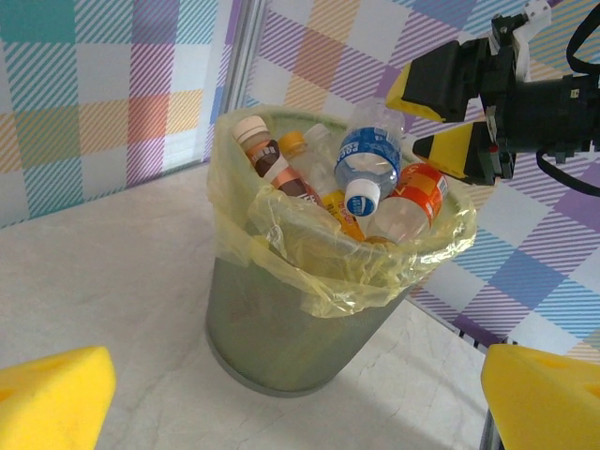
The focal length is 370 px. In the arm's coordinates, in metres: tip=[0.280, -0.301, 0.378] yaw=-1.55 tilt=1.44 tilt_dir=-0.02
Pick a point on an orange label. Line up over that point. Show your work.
Orange label: pixel (422, 185)
Spot straight below the gripper: below the picture
Error right in the picture ≈ 0.152 m
Error up in the picture ≈ 0.275 m
Picture right, in the arm's axes = (cos(yaw), sin(yaw)) = (cos(-1.55), sin(-1.55)) = (0.021, -1.000)
Picture up, in the arm's axes = (-sin(yaw), cos(yaw)) = (1.000, 0.021)
Move = error right * picture right + error up * picture up = 0.152 * (0.021, -1.000) + 0.275 * (1.000, 0.021) = (0.278, -0.146) m
Target = tip + move = (0.280, -0.301) + (0.278, -0.146) = (0.558, -0.447) m
Distance to move = sqrt(0.278^2 + (-0.146)^2) = 0.314 m
Lined up to begin with (within 0.02 m)? 0.314 >= 0.02, so no
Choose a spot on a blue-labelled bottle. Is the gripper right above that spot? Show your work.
Blue-labelled bottle: pixel (367, 166)
Spot straight below the gripper: below the picture
Error right in the picture ≈ 0.082 m
Error up in the picture ≈ 0.251 m
Picture right, in the arm's axes = (cos(yaw), sin(yaw)) = (cos(-1.55), sin(-1.55)) = (0.021, -1.000)
Picture up, in the arm's axes = (-sin(yaw), cos(yaw)) = (1.000, 0.021)
Move = error right * picture right + error up * picture up = 0.082 * (0.021, -1.000) + 0.251 * (1.000, 0.021) = (0.253, -0.077) m
Target = tip + move = (0.280, -0.301) + (0.253, -0.077) = (0.533, -0.378) m
Distance to move = sqrt(0.253^2 + (-0.077)^2) = 0.264 m
Lined up (within 0.02 m)? 0.264 >= 0.02, so no
